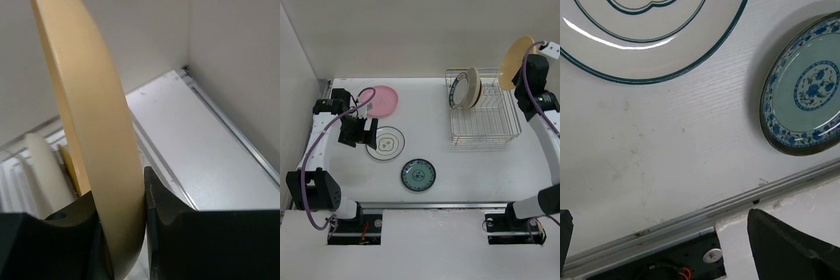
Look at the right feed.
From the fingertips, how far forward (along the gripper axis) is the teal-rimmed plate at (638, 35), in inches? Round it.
7 inches
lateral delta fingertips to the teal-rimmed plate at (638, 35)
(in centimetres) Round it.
left: 2 centimetres
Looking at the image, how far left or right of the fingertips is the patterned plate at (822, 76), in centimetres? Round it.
right: 17 centimetres
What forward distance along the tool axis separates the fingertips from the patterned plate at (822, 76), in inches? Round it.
8 inches
